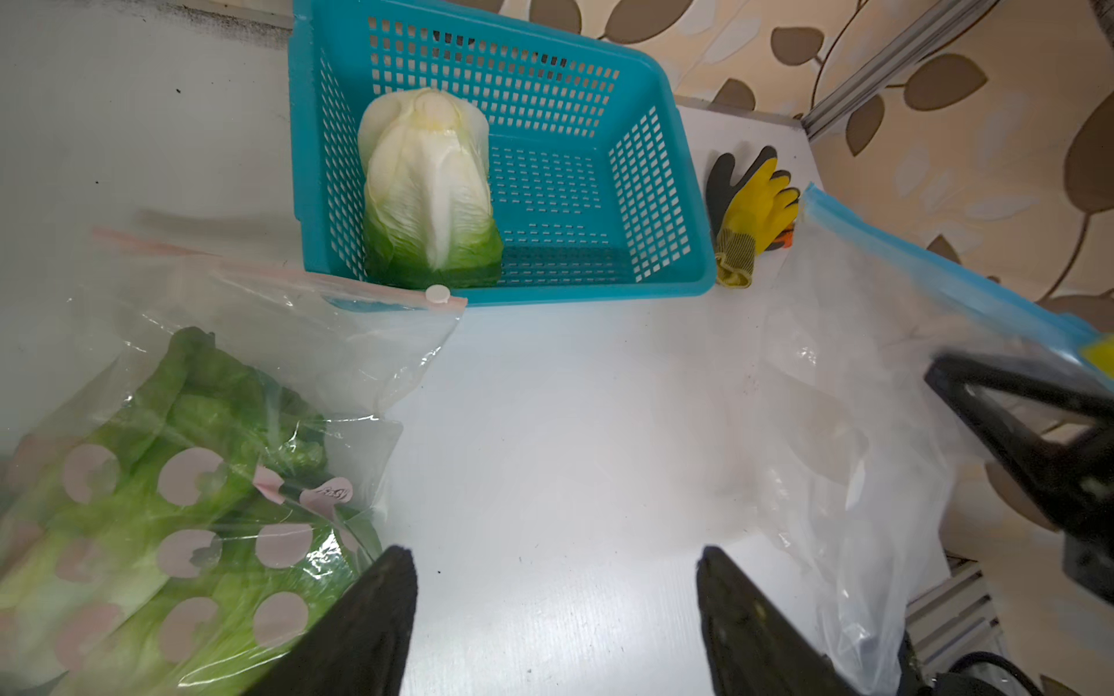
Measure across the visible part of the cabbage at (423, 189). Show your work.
True size ≈ 8.4 cm
Edge pixels: (365, 194), (488, 184)
Size in the image = √((488 − 365)² + (194 − 184)²) = 123 px
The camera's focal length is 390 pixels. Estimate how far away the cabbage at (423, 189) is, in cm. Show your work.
Distance = focal length × true size ÷ size in the image = 390 × 8.4 ÷ 123 = 26.6 cm
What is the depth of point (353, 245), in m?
0.318
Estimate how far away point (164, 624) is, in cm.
19.7
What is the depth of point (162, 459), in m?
0.195
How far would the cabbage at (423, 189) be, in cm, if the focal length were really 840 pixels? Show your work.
Distance = focal length × true size ÷ size in the image = 840 × 8.4 ÷ 123 = 57.4 cm
